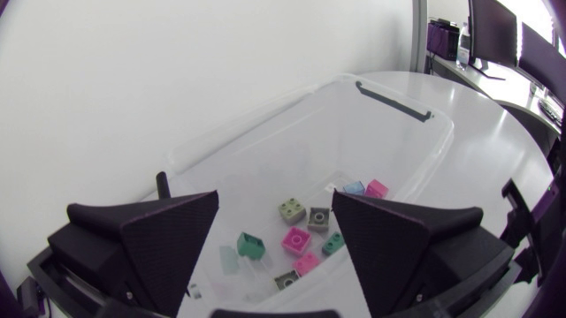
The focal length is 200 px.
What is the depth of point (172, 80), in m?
0.350
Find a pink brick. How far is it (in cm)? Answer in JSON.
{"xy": [307, 261], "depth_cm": 22.2}
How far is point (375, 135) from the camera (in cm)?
26.6
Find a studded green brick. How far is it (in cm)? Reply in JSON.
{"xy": [292, 208], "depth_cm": 28.9}
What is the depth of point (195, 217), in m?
0.078
